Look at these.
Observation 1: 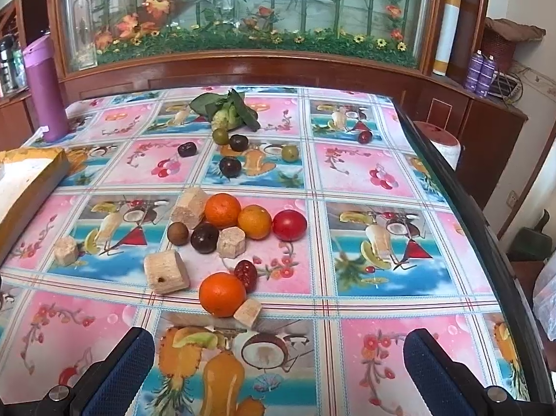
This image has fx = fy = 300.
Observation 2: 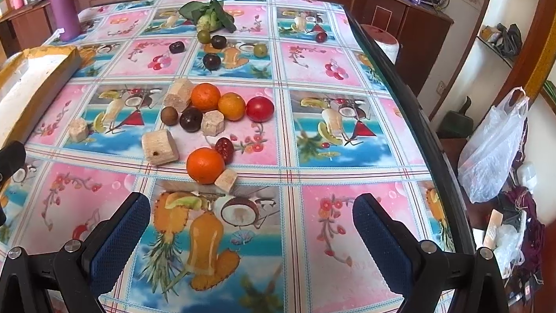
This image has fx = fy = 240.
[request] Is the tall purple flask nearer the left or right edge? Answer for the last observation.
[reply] left
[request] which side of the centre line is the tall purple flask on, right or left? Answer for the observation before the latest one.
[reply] left
